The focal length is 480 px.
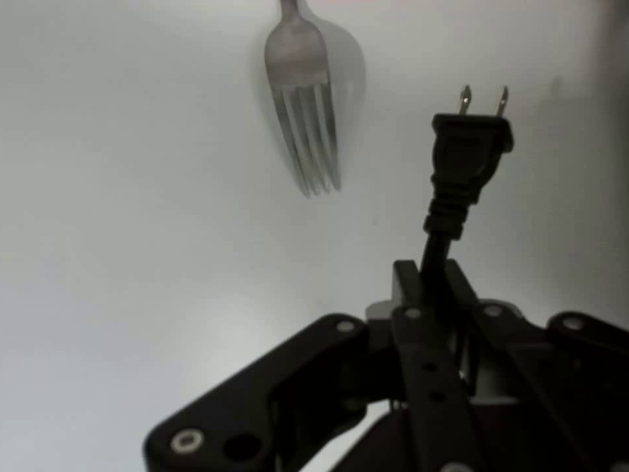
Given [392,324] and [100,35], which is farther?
[100,35]

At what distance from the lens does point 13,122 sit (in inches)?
8.47

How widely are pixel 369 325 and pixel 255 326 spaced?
0.12 metres

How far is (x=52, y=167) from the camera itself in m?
0.22

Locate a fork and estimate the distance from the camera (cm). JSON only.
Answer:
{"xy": [298, 58], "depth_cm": 20.3}

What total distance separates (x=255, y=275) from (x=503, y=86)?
0.14 m

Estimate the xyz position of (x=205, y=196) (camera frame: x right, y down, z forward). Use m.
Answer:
(-0.050, -0.018, 0.224)

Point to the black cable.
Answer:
[437,251]

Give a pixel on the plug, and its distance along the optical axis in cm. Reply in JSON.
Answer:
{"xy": [468, 153], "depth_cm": 14.7}

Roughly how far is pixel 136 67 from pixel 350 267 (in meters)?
0.13

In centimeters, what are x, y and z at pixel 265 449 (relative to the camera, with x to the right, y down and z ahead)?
(-0.9, 3.8, 8.6)

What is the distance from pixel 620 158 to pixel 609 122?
1.8 cm

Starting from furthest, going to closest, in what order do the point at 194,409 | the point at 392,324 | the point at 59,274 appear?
1. the point at 59,274
2. the point at 392,324
3. the point at 194,409

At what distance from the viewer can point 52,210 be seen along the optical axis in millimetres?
223

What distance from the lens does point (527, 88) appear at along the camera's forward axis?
21.7 centimetres

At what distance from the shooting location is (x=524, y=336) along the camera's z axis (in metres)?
0.11

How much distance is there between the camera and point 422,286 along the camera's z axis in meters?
0.15

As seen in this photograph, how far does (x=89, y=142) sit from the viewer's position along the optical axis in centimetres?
21.8

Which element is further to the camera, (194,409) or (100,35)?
(100,35)

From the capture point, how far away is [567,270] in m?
0.23
